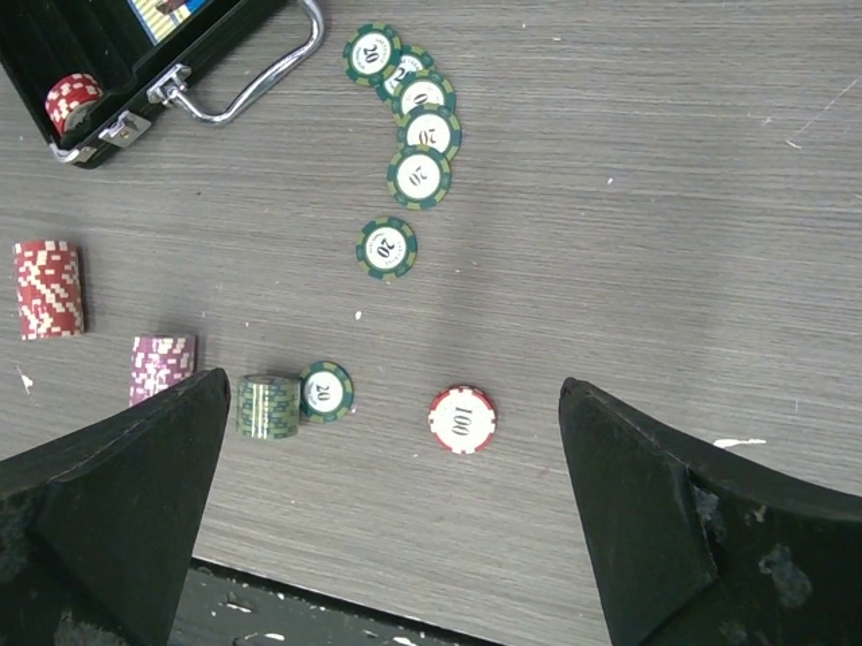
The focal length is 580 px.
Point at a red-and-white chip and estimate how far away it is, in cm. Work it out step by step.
Pixel: (462, 411)
Edge pixels: (439, 394), (488, 443)
Span in pixels = sqrt((488 - 439)^2 + (443 - 394)^2) = 69 px
Real span ≈ 4.2 cm
Depth = focal length * real span / span in pixels = 580 * 4.2 / 69 = 35.3 cm
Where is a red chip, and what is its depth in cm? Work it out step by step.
Pixel: (74, 94)
Edge pixels: (49, 115), (97, 83)
Span in pixels = sqrt((97 - 49)^2 + (115 - 83)^2) = 58 px
Real span ≈ 3.8 cm
Depth = focal length * real span / span in pixels = 580 * 3.8 / 58 = 38.0 cm
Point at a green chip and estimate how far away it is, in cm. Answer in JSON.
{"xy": [371, 54], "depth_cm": 36.9}
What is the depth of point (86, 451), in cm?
9.2
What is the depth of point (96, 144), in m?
0.40
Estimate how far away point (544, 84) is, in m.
0.35
